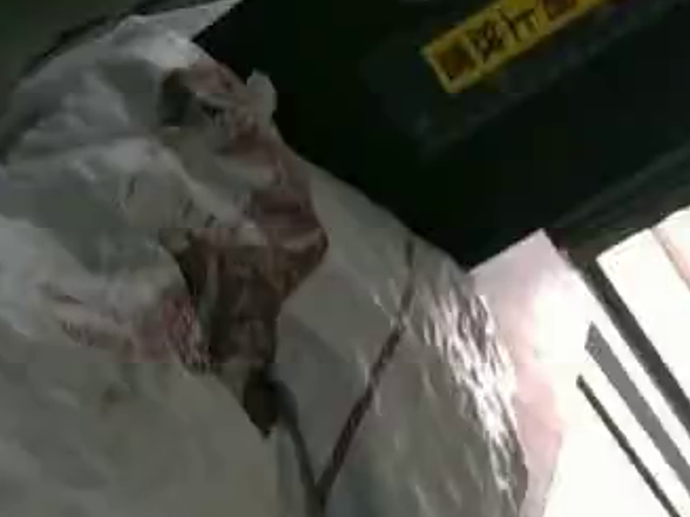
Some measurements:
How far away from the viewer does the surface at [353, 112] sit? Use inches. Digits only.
14.7

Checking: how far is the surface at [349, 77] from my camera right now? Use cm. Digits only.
36.9

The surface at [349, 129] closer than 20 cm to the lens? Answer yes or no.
No

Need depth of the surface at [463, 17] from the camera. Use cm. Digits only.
34.0

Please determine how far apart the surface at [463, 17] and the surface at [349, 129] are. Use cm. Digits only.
6.8

